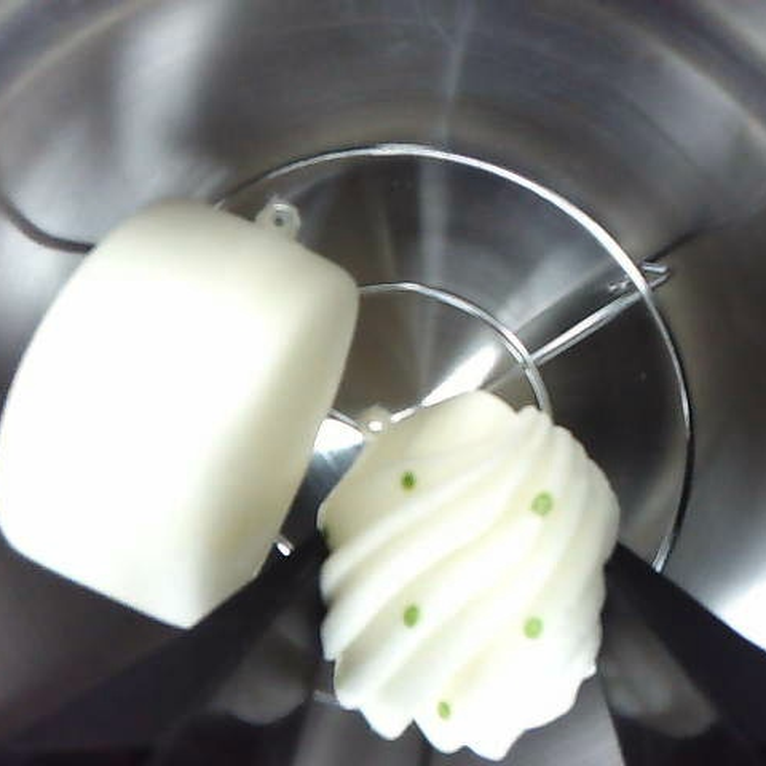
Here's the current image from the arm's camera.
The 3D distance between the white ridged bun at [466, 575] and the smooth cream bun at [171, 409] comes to 2 inches.
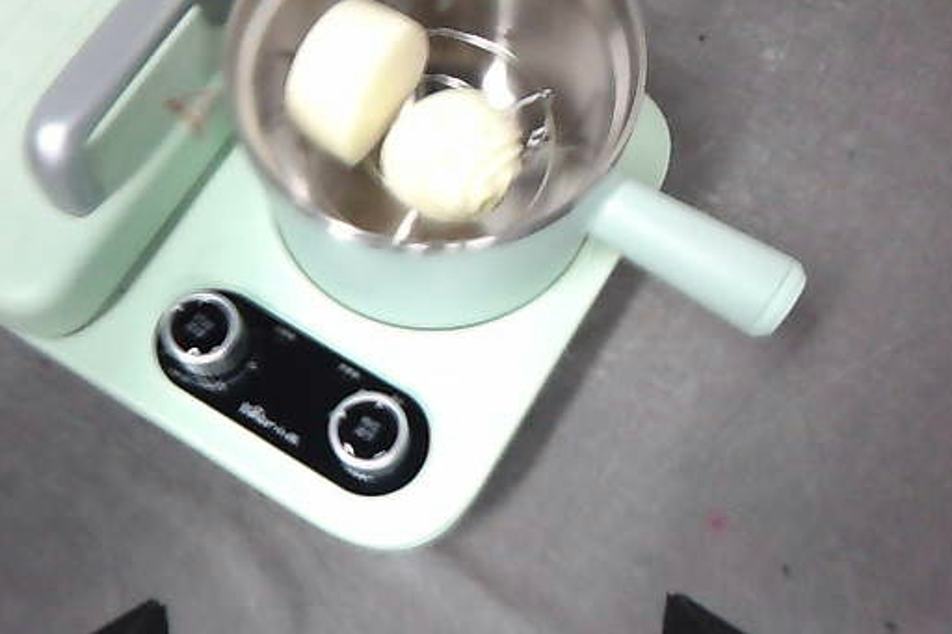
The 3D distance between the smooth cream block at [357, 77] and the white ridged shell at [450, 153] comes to 2 inches.
